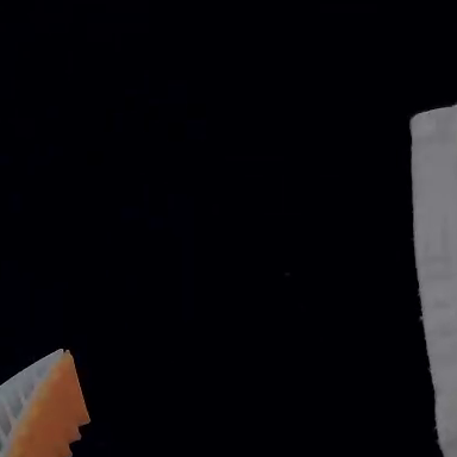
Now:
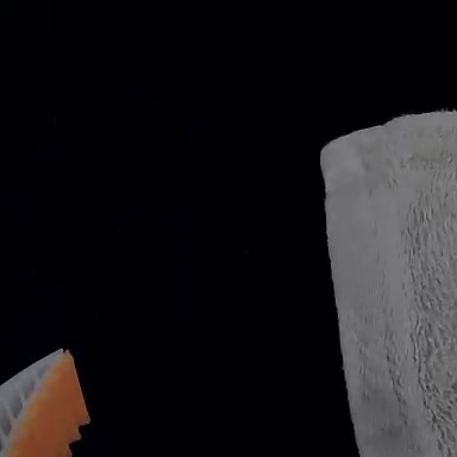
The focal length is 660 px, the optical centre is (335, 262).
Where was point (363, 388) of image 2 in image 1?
[427, 254]
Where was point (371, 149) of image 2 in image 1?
[444, 123]
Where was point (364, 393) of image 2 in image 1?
[427, 257]
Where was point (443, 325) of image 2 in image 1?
out of view
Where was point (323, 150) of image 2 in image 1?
[414, 120]
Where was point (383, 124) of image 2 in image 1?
[451, 106]
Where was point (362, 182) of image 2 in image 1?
[437, 141]
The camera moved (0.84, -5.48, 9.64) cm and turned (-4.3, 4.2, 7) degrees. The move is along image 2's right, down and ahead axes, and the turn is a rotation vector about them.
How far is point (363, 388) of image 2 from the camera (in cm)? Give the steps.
Same point in image 1: (427, 254)
Lens distortion: small
Corrected for the turn = (427, 254) rotated by (4.3, -4.2, -7) degrees = (374, 196)
Parallax in y = 196 - 388 = -192 px
Pixels from centre = 196 - 262 = -66 px
Depth = (focal length × move down - pixels from centre × move ahead) / parallax = (660 × (-5.48) - (-66) × 9.64) / (-192) = (-3616.8 - (-636.24)) / (-192) = -2980.56 / (-192) = 15.5 cm
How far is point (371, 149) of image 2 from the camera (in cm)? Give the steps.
Same point in image 1: (444, 123)
Lens distortion: too large to triangulate
Depth by eye ≈ 17.9 cm
